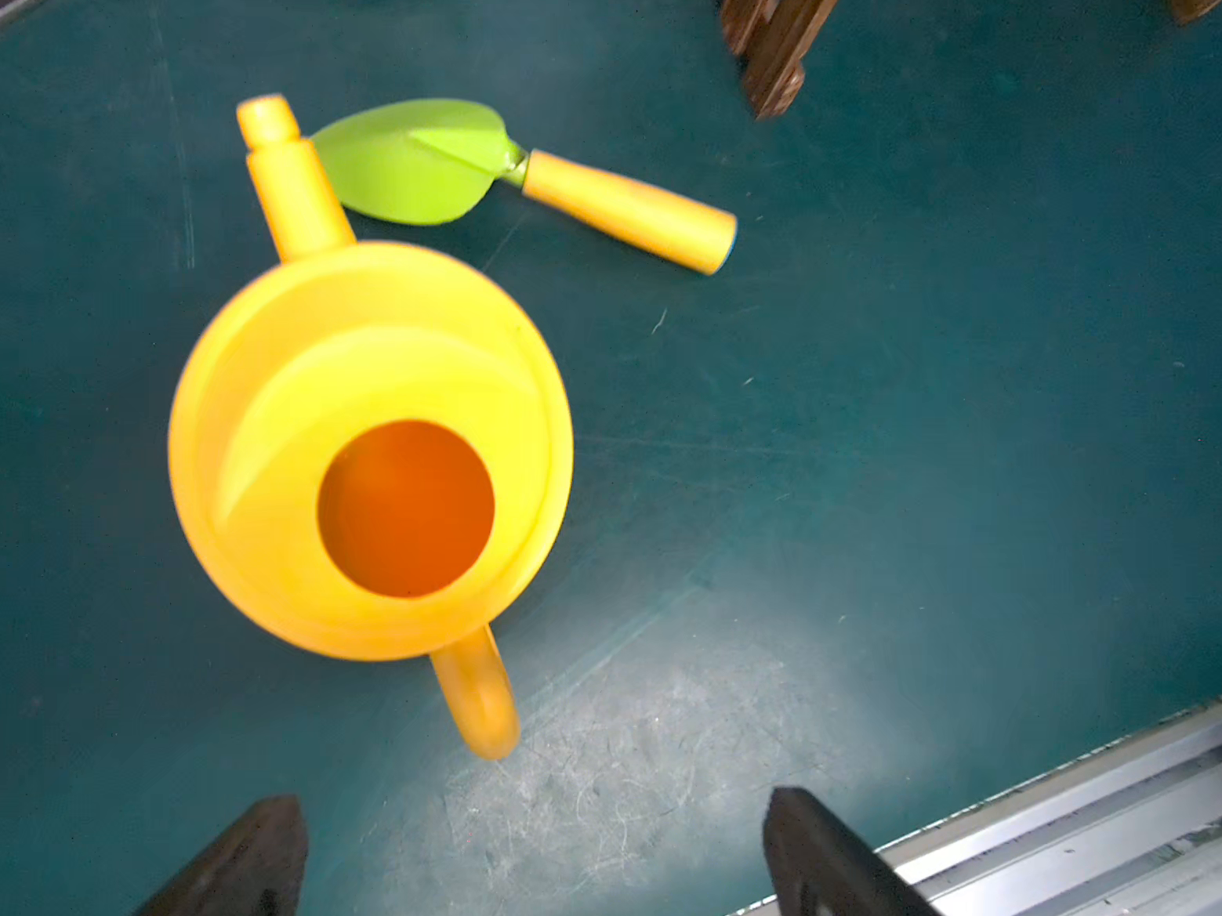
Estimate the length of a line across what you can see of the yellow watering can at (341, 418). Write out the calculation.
True span ≈ 9.4 cm
Opposite edges: (178, 385), (571, 466)
Span in pixels = √((571 − 178)² + (466 − 385)²) = 401 px
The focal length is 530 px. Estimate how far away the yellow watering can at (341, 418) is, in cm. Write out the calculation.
Distance = focal length × true span / span in pixels = 530 × 9.4 / 401 = 12.4 cm
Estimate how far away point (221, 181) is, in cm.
25.0
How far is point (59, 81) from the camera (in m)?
0.249
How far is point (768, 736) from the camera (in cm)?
24.6
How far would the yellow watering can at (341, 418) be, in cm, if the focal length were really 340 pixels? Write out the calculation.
Distance = focal length × true span / span in pixels = 340 × 9.4 / 401 = 8.0 cm
